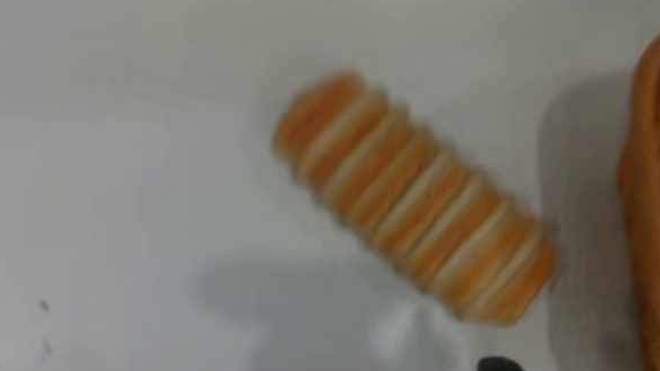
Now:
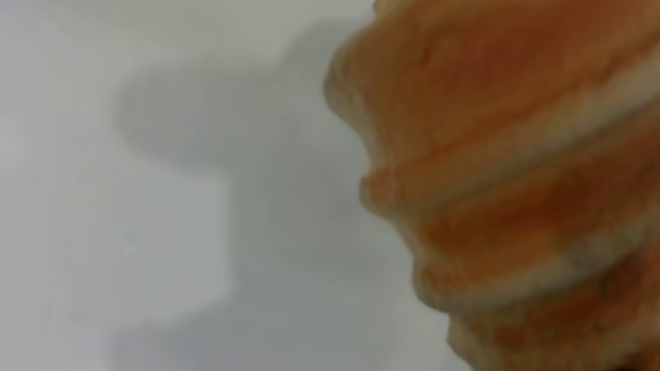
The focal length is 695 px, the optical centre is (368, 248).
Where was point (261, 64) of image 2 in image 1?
[265, 33]
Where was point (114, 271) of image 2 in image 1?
[217, 164]
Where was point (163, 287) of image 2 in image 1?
[246, 166]
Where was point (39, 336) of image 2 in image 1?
[188, 208]
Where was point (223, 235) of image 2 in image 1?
[270, 130]
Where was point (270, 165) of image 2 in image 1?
[285, 86]
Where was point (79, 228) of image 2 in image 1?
[193, 145]
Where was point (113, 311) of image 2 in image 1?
[223, 185]
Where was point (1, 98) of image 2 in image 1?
[135, 88]
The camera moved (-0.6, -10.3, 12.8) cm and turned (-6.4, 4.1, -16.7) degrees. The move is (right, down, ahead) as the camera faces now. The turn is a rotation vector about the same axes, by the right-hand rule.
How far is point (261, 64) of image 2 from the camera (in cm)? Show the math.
Same point in image 1: (265, 33)
Lens distortion: small
Without the rotation = (265, 33) rotated by (6.4, -4.1, 16.7) degrees = (290, -87)
Parallax in y = -87 − 64 = -151 px
Pixels from centre = -87 − 248 = -335 px
Depth = (focal length × move down − pixels from centre × move ahead) ÷ parallax = (695 × (-10.3) − (-335) × 12.8) ÷ (-151) = (-7158.5 − (-4288)) ÷ (-151) = -2870.5 ÷ (-151) = 19.0 cm
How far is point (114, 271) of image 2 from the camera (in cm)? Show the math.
Same point in image 1: (217, 164)
Lens distortion: small
Without the rotation = (217, 164) rotated by (6.4, -4.1, 16.7) degrees = (204, 33)
Parallax in y = 33 − 271 = -238 px
Pixels from centre = 33 − 248 = -215 px
Depth = (focal length × move down − pixels from centre × move ahead) ÷ parallax = (695 × (-10.3) − (-215) × 12.8) ÷ (-238) = (-7158.5 − (-2752)) ÷ (-238) = -4406.5 ÷ (-238) = 18.5 cm
